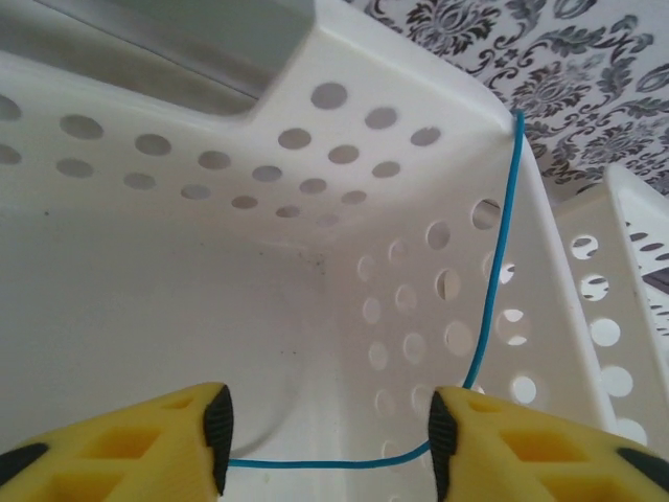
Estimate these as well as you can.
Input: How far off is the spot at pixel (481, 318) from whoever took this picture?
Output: Roughly 4.1 inches.
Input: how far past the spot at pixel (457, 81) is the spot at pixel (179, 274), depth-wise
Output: Roughly 1.1 inches farther from the camera.
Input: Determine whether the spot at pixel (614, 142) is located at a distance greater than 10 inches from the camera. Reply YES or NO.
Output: NO.
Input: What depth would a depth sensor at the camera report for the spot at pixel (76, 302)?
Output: 4.1 inches or so.
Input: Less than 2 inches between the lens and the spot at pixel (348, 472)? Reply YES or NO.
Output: NO.
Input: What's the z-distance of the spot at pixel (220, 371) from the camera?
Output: Estimated at 4.7 inches.
